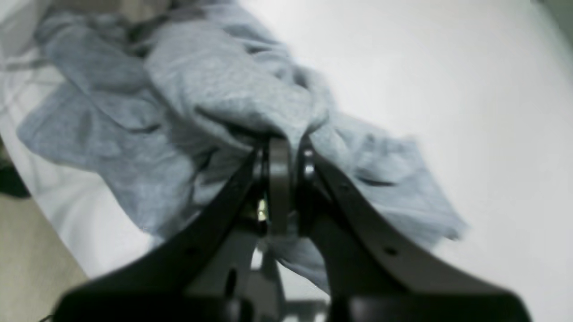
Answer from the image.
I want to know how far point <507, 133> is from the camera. 377mm
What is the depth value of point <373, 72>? 342mm
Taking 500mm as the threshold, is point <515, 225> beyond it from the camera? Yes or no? no
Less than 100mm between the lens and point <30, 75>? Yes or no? no
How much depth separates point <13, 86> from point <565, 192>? 147mm
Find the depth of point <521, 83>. 400mm
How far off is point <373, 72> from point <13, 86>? 410mm
